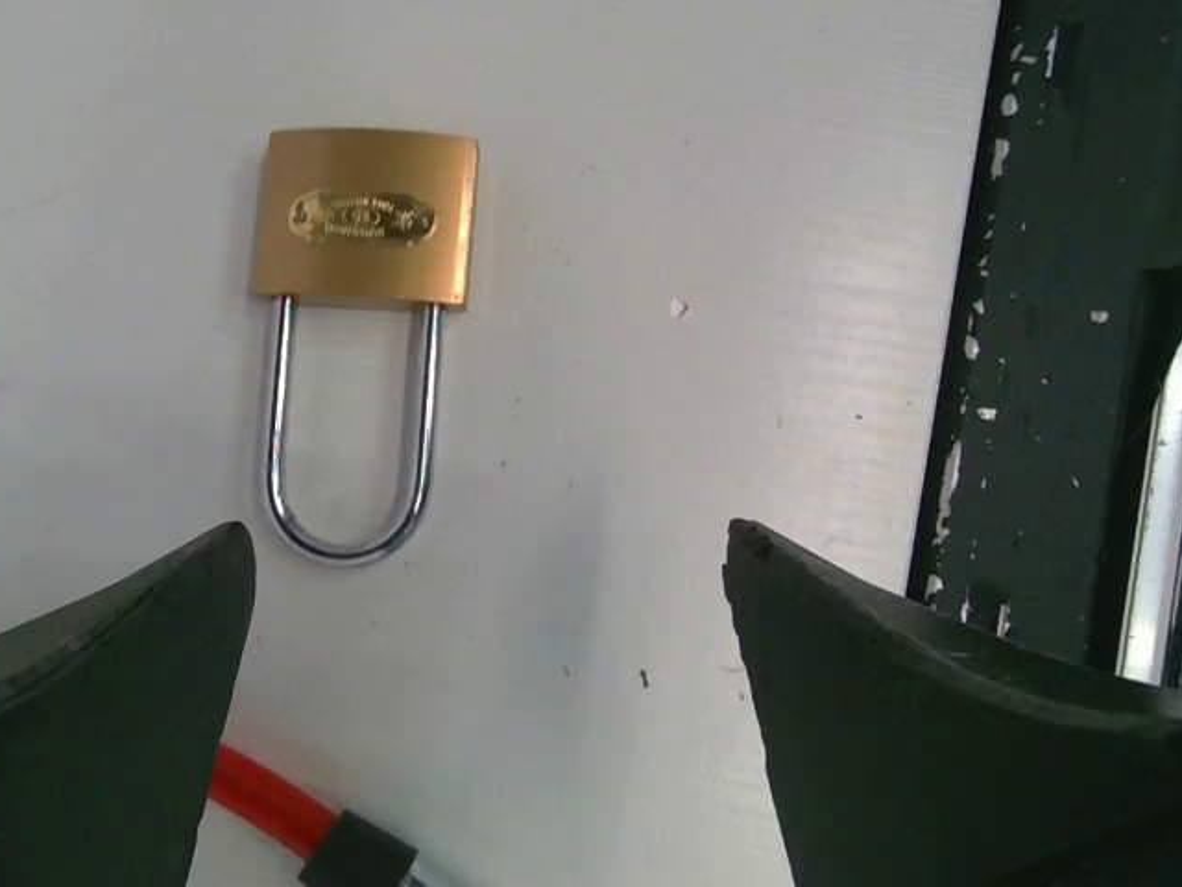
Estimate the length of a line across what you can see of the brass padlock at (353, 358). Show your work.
Actual size ≈ 11.5 cm
Opposite edges: (335, 564), (373, 130)
Size in the image = √((373 - 335)² + (564 - 130)²) = 436 px
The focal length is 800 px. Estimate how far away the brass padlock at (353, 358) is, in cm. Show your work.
Depth = focal length × actual size / size in the image = 800 × 11.5 / 436 = 21.1 cm
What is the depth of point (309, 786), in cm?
21.1
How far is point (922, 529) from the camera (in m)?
0.206
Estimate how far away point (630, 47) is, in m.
0.221
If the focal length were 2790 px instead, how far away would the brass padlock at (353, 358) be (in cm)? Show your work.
Depth = focal length × actual size / size in the image = 2790 × 11.5 / 436 = 73.6 cm
